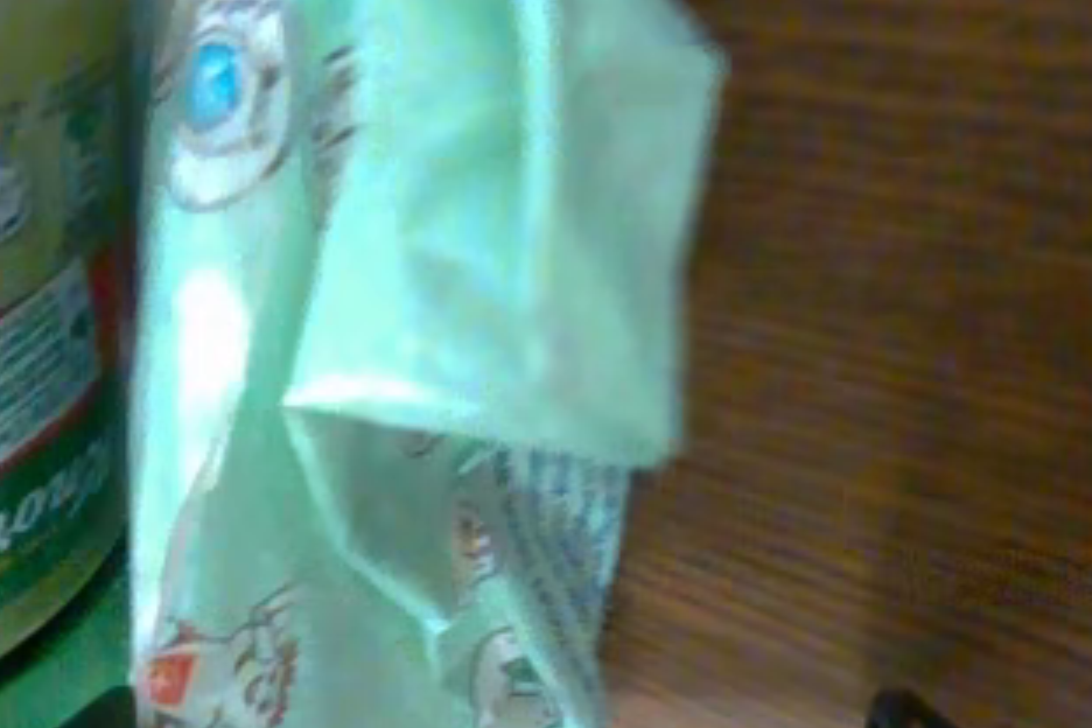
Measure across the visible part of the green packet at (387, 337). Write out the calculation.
Actual span ≈ 3.6 cm
Endpoints: (142, 317), (676, 362)
Span in the image = √((676 − 142)² + (362 − 317)²) = 536 px
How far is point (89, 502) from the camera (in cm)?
9.2
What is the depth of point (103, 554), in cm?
9.5
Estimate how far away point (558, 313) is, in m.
0.07
